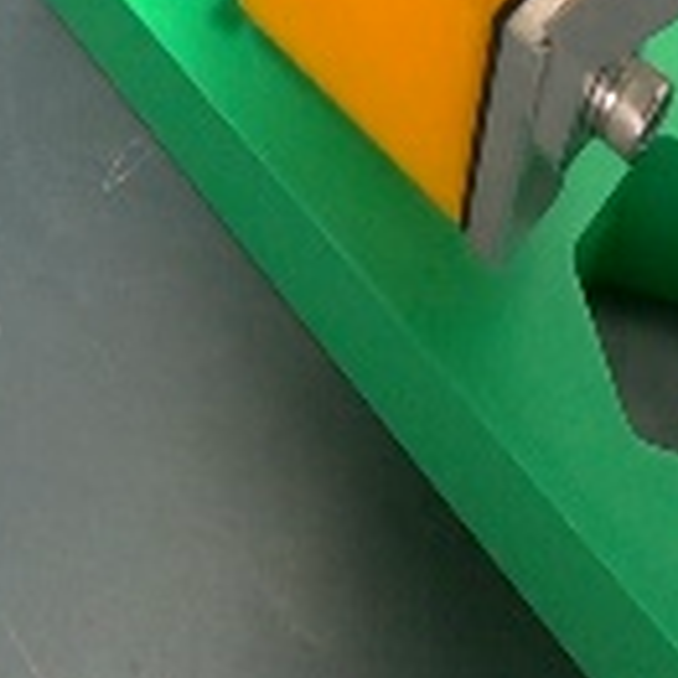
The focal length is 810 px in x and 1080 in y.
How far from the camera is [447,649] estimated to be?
18.2 cm

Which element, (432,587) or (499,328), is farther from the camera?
(432,587)

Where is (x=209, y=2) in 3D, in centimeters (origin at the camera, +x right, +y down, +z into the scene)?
(-2.8, -5.5, 17.1)

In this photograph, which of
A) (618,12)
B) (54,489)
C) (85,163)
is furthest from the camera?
(85,163)

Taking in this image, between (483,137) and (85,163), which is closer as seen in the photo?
(483,137)

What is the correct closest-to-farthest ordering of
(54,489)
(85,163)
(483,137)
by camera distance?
(483,137) < (54,489) < (85,163)

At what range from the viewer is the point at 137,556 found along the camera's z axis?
19.0 centimetres

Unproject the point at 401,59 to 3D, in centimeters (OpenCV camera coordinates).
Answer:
(1.0, -3.5, 13.3)

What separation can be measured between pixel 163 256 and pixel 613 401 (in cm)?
11.9

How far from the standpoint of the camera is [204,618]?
18.5 centimetres

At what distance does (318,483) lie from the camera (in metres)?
0.19

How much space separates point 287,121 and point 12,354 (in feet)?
0.30

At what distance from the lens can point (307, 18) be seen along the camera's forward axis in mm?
149

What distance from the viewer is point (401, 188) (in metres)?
0.16

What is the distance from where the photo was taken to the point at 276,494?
7.59 inches

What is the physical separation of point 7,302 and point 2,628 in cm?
6.1

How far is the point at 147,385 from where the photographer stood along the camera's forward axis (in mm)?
201

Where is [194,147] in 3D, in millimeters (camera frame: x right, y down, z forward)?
(-35, -35, 193)

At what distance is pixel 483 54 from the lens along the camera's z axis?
4.58 inches

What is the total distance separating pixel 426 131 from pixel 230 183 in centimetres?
6.1

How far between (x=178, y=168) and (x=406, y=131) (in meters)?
0.09

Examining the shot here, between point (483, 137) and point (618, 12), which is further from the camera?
point (483, 137)

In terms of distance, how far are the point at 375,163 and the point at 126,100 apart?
0.302 feet
